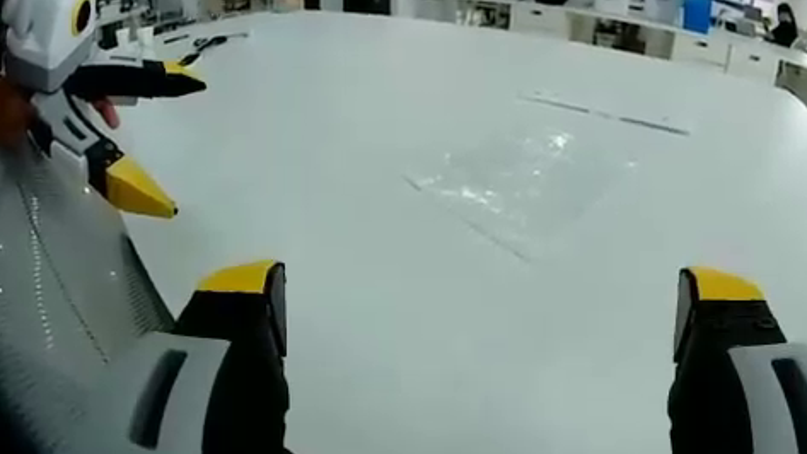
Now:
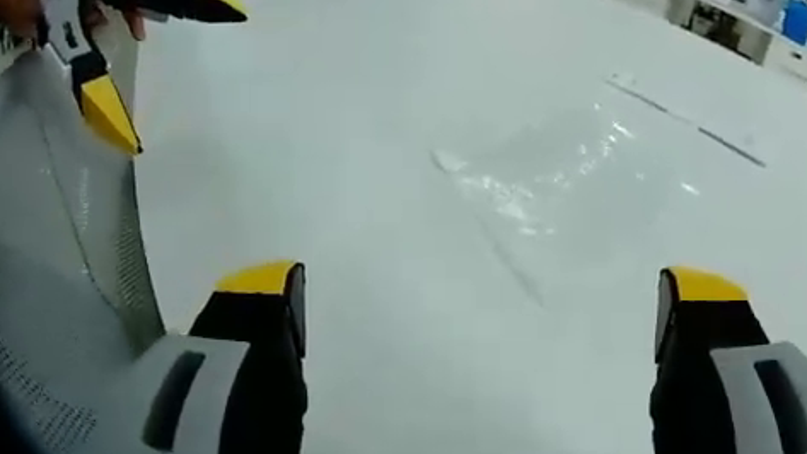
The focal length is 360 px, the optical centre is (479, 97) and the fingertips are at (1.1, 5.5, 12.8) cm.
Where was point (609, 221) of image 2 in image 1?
[569, 199]
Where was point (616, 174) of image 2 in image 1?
[564, 167]
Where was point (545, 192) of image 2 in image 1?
[507, 190]
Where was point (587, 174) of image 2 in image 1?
[539, 171]
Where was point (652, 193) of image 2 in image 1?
[601, 176]
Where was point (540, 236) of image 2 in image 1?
[518, 223]
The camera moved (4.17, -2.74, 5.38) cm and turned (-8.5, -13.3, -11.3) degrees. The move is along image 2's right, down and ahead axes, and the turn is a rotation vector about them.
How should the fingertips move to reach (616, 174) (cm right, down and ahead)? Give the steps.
Same point in image 1: (564, 167)
Lens distortion: too large to triangulate
Depth ≈ 33.1 cm
Right of the camera ≈ 13.5 cm
Down from the camera ≈ 7.7 cm
From the fingertips = (right, down, depth) − fingertips = (13.5, 7.7, 33.1) − (1.1, 5.5, 12.8) = (12.4, 2.2, 20.3) cm
Is that point where the fingertips would close? no
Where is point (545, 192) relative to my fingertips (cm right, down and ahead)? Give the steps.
Same point in image 1: (507, 190)
Lens distortion: small
Without the rotation = (507, 190) rotated by (8.5, 13.3, 11.3) degrees = (578, 149)
Disparity in y = 149 − 192 = -43 px
Pixels from centre = 149 − 97 = 52 px
Depth = (focal length × move down − pixels from centre × move ahead) / disparity = (360 × (-2.74) − 52 × 5.38) / (-43) = (-986.4 − 279.76) / (-43) = -1266.16 / (-43) = 29.4 cm
Right of the camera ≈ 5.6 cm
Down from the camera ≈ 8.1 cm
From the fingertips = (right, down, depth) − fingertips = (5.6, 8.1, 29.4) − (1.1, 5.5, 12.8) = (4.5, 2.6, 16.6) cm
Is that point where the fingertips would close? no
